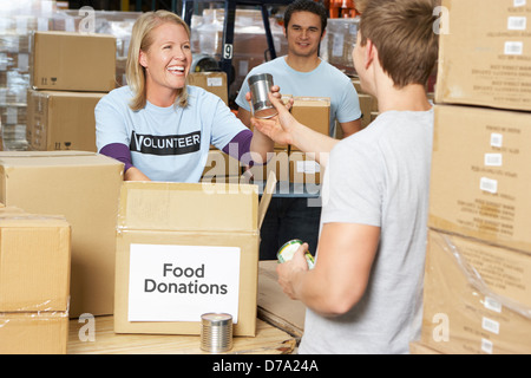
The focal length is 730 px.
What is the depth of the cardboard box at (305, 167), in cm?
370.9
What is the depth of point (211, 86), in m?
4.762
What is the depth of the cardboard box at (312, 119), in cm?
360.4
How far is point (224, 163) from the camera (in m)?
4.336
